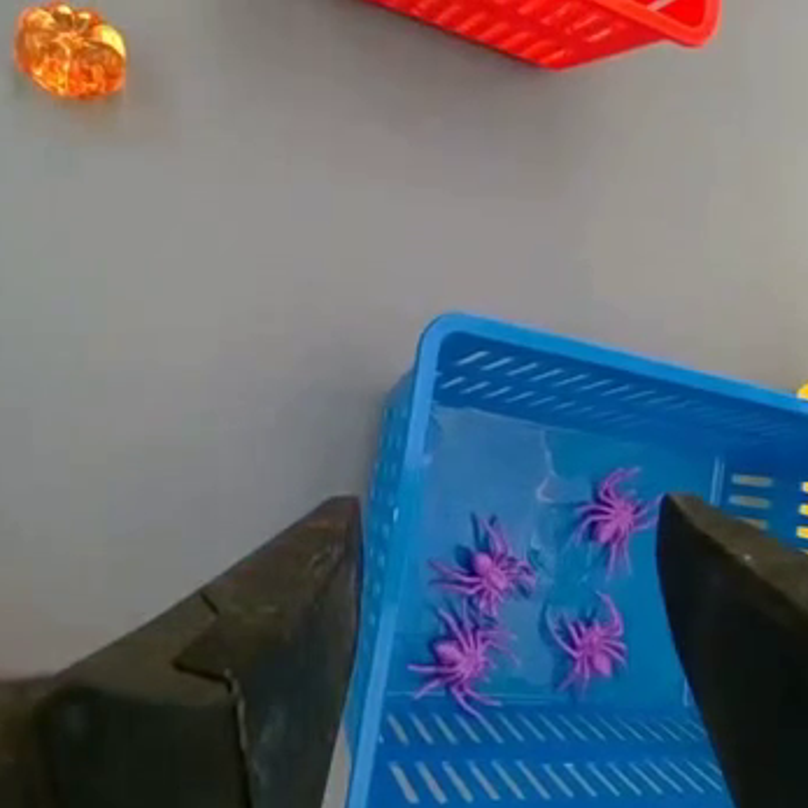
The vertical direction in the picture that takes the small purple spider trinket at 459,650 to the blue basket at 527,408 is up.
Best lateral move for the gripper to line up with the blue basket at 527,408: right.
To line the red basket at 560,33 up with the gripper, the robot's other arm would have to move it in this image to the left.
